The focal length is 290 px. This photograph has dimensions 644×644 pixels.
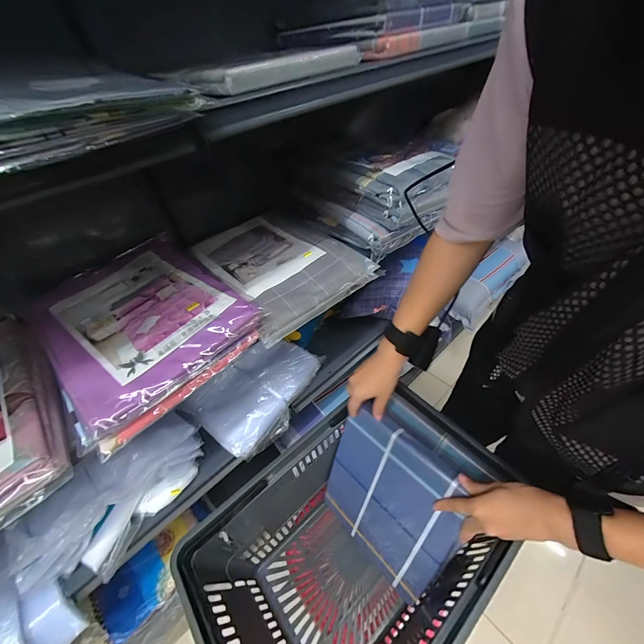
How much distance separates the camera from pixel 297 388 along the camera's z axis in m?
0.79

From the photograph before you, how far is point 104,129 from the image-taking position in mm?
269

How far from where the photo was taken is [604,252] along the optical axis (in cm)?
21.1

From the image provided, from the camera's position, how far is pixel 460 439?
0.50 meters

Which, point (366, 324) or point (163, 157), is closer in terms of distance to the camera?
point (163, 157)

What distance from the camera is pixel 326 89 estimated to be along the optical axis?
419 millimetres

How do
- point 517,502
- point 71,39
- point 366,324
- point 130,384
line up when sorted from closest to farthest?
point 517,502 → point 130,384 → point 71,39 → point 366,324

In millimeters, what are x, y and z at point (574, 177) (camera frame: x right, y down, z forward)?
(179, -102, 207)

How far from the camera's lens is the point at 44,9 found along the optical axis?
0.39 m

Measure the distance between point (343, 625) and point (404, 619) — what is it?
0.11 meters

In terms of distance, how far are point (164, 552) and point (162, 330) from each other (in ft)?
2.53

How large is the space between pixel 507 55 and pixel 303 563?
80.9 centimetres

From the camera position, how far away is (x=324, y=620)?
1.771 ft

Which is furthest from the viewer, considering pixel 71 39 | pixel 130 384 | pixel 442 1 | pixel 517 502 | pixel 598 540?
pixel 442 1

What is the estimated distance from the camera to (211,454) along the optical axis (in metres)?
0.72

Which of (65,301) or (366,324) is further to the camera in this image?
(366,324)

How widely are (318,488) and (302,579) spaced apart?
0.16 m

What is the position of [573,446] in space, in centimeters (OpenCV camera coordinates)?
(28.0, 13.9, 32.7)

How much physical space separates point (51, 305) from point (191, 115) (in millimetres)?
462

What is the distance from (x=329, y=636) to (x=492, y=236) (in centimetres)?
71.1

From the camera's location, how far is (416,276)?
1.360ft

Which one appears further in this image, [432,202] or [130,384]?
[432,202]

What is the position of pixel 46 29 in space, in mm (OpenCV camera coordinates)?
(-407, -432, 433)
